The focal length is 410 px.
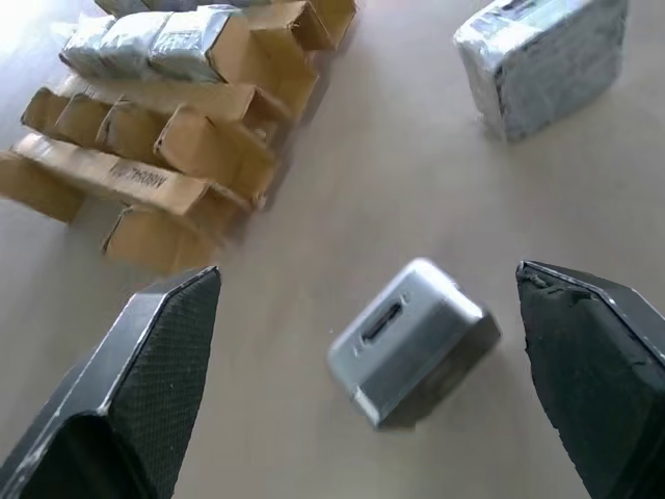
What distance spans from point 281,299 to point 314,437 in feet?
0.180

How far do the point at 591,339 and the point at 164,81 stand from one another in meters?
0.215

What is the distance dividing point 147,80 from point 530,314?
0.218 metres

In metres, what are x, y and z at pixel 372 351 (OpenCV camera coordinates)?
(0.012, 0.027, 0.107)

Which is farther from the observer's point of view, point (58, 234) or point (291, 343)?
point (58, 234)

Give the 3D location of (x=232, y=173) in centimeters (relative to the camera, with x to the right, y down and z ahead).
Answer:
(-4.5, -3.5, 19.2)

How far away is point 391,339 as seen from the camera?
106mm

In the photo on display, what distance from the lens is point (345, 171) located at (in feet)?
0.597

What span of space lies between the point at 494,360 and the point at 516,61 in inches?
3.60

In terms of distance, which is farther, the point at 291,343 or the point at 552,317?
the point at 291,343

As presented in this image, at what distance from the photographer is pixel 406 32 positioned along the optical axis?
19.8 centimetres

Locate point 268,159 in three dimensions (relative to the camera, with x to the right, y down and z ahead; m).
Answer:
(-0.027, -0.040, 0.186)

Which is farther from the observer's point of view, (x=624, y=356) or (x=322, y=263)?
(x=322, y=263)

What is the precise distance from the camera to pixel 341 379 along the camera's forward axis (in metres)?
0.108

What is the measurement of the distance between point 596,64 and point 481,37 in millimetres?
41

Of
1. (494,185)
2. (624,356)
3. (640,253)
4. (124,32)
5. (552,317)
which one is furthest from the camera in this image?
(124,32)

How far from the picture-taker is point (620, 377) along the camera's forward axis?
0.062m

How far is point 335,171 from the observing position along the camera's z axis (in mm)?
185

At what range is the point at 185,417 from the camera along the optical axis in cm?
7.7

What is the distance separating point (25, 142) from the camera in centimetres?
25.8

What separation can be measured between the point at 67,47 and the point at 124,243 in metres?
0.166

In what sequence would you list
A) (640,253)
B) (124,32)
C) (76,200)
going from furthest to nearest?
(76,200) → (124,32) → (640,253)

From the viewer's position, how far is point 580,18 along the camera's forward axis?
0.391 feet
